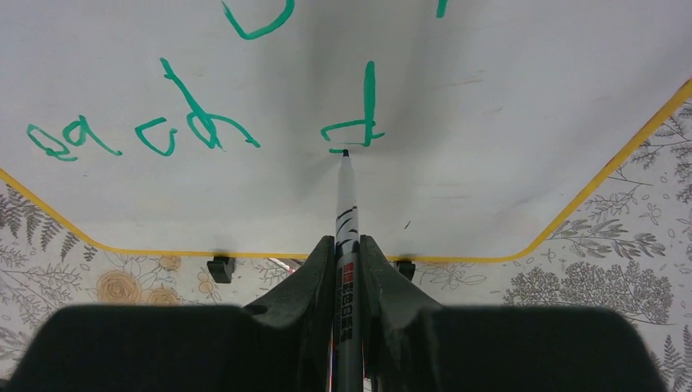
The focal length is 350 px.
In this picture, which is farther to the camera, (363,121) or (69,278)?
(69,278)

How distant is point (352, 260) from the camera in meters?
0.127

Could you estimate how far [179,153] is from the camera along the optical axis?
18.8 cm

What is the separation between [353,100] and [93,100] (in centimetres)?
11.9

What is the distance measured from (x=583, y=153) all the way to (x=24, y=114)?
28.0 cm

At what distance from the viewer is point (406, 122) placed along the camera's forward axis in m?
0.168

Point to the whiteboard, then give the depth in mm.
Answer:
[490,122], 167 mm

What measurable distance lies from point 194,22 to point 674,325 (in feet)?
1.459

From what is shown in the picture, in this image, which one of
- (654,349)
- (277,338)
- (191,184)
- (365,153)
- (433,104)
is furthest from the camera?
(654,349)

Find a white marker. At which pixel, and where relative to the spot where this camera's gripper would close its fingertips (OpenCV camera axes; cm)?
[346,212], offset (-0.1, -1.3, 0.5)

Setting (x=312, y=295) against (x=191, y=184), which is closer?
(x=312, y=295)

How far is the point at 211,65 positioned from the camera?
0.471 ft

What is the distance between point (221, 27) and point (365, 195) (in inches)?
4.79

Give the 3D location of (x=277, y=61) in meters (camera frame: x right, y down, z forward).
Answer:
(-0.029, -0.056, 0.142)

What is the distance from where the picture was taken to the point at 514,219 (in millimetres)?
239

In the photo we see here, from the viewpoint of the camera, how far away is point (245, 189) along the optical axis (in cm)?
21.5

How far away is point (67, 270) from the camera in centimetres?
31.3

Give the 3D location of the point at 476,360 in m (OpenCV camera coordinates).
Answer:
(0.011, 0.014, 0.031)

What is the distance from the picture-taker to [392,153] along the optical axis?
0.186 m
